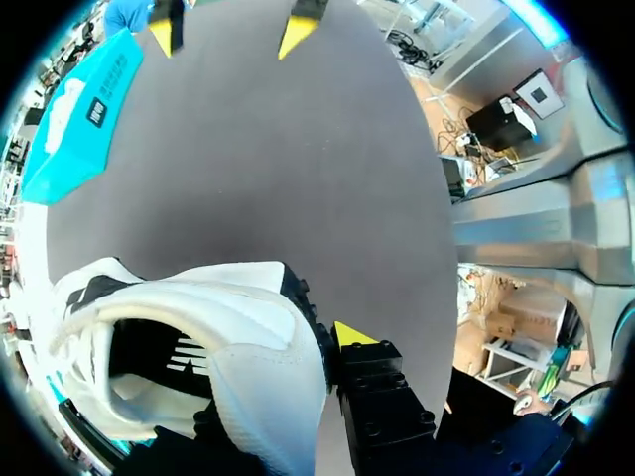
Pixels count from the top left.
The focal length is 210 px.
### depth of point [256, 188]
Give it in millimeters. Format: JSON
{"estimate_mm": 274}

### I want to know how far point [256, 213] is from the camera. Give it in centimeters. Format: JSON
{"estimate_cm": 27.4}

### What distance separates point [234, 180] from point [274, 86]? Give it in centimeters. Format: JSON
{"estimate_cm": 18.6}

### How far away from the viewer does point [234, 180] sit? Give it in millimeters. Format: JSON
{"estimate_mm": 270}

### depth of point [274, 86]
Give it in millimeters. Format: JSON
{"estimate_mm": 281}

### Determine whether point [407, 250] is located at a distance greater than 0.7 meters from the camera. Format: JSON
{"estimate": false}

